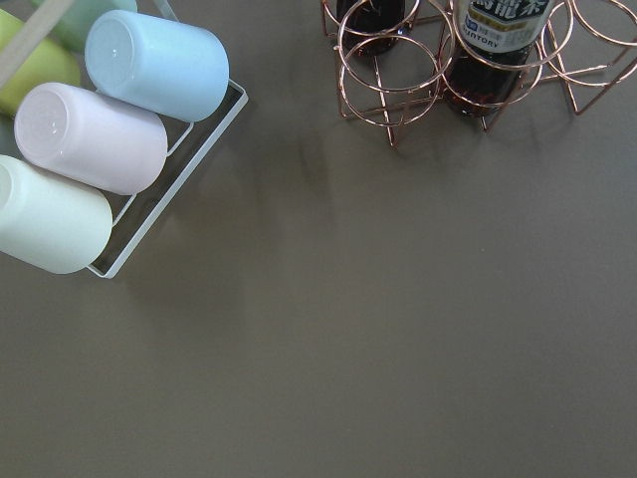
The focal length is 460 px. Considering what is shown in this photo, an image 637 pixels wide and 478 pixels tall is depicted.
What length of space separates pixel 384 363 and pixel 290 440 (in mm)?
107

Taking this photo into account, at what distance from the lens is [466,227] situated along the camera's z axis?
0.428 m

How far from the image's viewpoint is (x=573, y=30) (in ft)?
1.484

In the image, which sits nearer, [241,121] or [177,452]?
[177,452]

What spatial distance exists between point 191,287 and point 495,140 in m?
0.319

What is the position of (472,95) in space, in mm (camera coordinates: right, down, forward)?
(132, -126, 398)

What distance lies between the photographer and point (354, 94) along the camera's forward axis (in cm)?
45.7

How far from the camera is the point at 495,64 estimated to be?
33.4 cm

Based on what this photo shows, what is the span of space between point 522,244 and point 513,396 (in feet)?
0.441

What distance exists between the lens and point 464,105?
417mm

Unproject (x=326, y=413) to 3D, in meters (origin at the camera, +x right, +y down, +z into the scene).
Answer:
(0.007, 0.152, 0.409)

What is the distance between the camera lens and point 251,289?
17.05 inches

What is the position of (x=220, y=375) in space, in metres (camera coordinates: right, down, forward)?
(-0.090, 0.122, 0.422)

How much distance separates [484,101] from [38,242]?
367 millimetres

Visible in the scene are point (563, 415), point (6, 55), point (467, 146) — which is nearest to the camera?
point (6, 55)

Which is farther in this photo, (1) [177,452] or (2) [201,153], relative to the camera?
(2) [201,153]

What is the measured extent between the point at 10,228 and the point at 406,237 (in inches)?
12.20

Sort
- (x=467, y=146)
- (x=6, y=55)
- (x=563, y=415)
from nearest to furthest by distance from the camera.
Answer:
(x=6, y=55) < (x=563, y=415) < (x=467, y=146)

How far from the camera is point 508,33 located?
1.047 ft

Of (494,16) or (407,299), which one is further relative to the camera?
(407,299)

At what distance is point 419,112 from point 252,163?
0.170 m

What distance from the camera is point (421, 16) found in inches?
18.32

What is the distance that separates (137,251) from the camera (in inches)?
17.61
